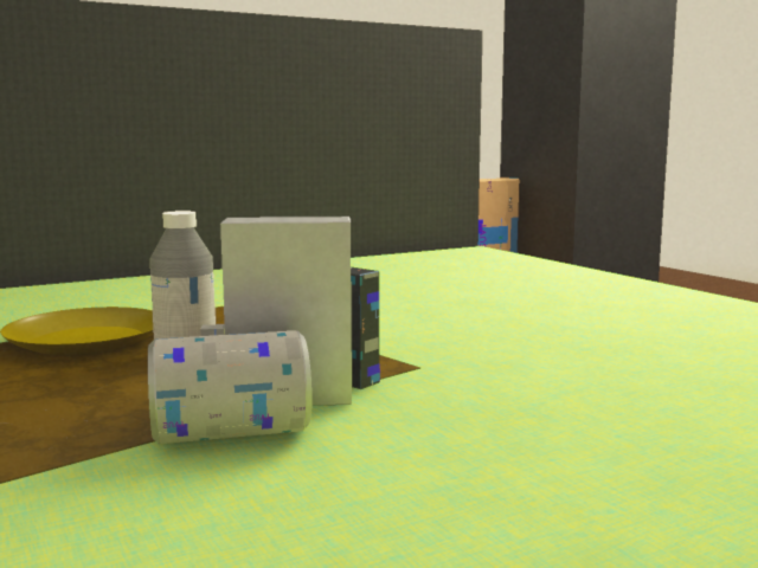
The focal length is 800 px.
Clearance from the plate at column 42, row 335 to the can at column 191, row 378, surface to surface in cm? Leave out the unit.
19.5

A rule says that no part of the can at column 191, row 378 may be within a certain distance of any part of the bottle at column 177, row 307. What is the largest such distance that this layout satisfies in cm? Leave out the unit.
14.7

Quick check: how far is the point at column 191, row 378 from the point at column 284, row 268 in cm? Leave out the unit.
12.6

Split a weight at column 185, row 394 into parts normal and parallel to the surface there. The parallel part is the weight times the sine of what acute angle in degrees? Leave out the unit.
78

